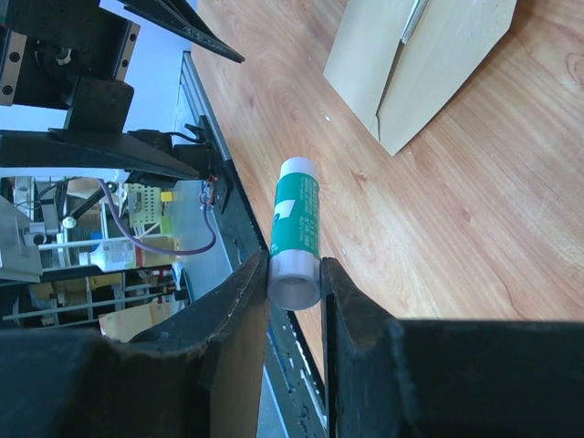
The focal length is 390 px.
Question: Along the viewing direction, how far away is the spot at pixel 460,267 (inches)? Format: JSON
Answer: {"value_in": 10}

Question: Verify: the spot at pixel 501,245 has smaller depth from the camera than the envelope @ 421,55. Format: JSON
Answer: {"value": true}

Question: What depth does the camera see the spot at pixel 67,109 at (inches)? Format: JSON
Answer: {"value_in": 11}

